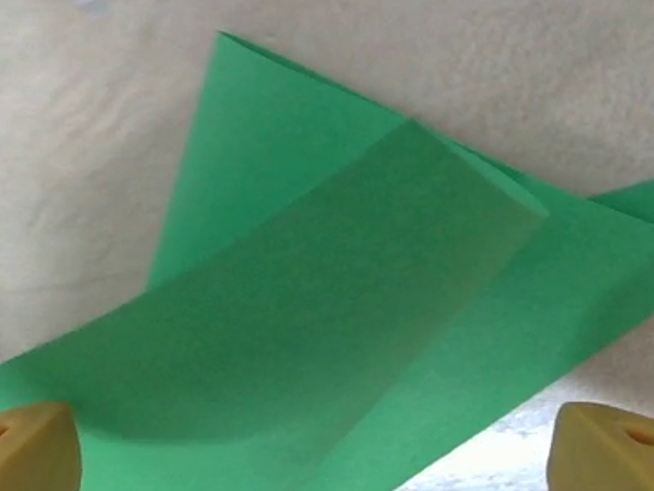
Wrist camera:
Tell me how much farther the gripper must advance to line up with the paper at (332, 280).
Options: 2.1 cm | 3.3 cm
2.1 cm
